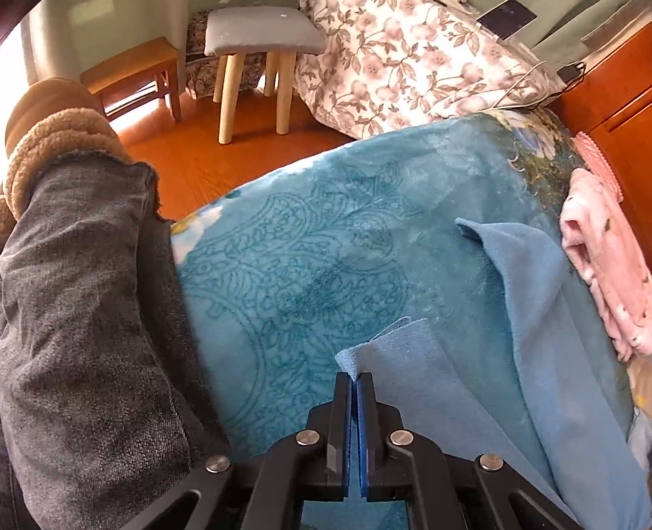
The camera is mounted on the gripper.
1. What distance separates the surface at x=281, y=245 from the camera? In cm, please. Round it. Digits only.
18
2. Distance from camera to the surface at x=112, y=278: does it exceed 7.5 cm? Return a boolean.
True
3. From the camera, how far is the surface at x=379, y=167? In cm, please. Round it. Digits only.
23
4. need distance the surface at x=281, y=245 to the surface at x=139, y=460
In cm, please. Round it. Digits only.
14
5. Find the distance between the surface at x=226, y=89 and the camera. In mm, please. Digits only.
584
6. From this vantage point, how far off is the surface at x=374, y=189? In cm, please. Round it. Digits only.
22
